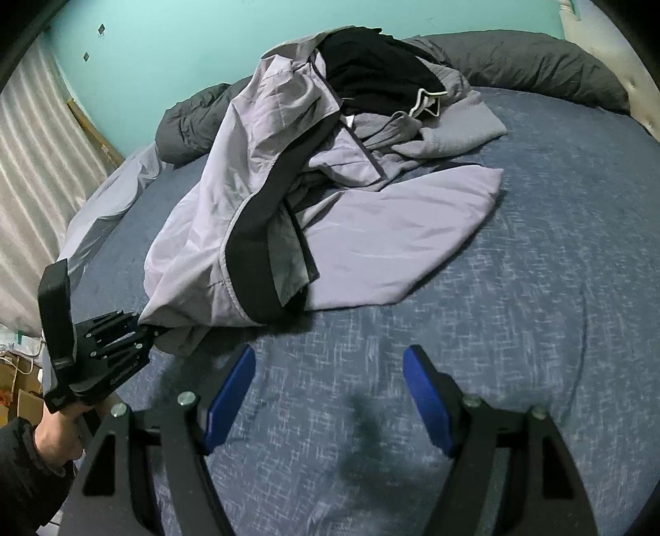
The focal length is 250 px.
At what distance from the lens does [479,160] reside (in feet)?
0.977

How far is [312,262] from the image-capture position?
271 millimetres

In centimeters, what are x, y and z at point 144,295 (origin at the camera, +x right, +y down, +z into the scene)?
(-34.5, 2.4, 38.3)

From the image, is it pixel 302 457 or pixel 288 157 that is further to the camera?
pixel 288 157

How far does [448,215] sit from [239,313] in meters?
0.217

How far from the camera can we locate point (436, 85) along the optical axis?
365 mm

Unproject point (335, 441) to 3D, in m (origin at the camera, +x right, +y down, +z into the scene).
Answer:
(0.005, 0.123, 0.169)

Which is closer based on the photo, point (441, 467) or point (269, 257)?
point (441, 467)

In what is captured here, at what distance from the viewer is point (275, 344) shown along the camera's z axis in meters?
0.235

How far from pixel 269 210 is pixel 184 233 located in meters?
0.143

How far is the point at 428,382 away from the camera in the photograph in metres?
0.083

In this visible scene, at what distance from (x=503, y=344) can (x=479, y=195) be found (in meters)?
0.152

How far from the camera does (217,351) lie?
0.258 m

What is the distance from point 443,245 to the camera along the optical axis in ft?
0.709

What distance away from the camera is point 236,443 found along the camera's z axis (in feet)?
0.608

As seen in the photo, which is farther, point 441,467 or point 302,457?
point 302,457

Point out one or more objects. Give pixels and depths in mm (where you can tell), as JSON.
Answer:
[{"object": "jacket", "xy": [371, 231], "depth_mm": 260}, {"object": "curtain", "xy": [33, 165]}, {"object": "black garment", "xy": [371, 74], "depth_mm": 339}]

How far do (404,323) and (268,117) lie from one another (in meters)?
0.315
